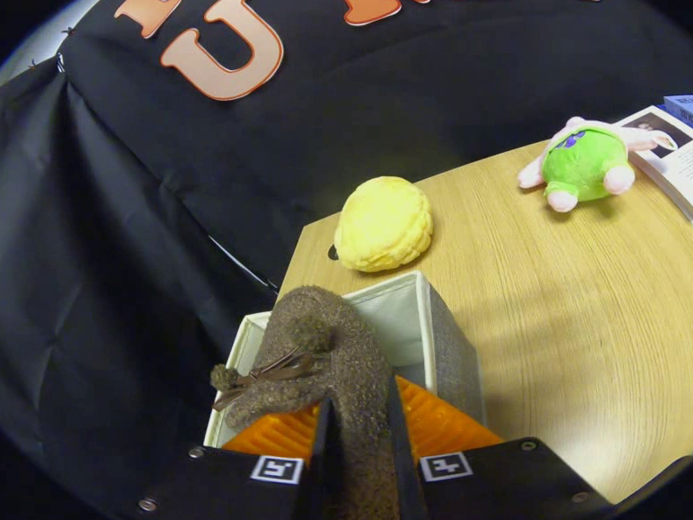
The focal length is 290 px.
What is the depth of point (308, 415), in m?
0.109
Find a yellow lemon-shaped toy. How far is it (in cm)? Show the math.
Position in the image: (385, 219)
Edges: (338, 224), (432, 224)
Apparent span = 432 - 338 = 94 px
Real span ≈ 13.8 cm
Distance = focal length · real span / apparent span = 290 · 13.8 / 94 = 42.6 cm
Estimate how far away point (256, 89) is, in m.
0.521
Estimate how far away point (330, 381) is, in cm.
12.7
